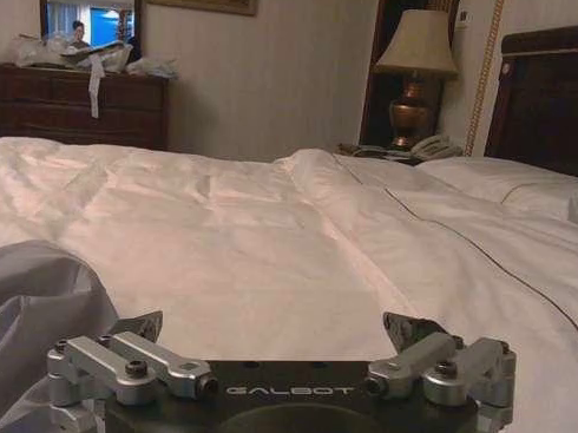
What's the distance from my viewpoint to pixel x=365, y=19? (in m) 3.748 m
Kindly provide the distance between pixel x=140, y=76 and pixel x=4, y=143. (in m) 1.663 m
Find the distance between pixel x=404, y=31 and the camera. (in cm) 247.6 cm
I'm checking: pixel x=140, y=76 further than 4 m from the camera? no
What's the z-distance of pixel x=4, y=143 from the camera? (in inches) 60.3 in
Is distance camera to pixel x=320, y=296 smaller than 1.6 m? yes
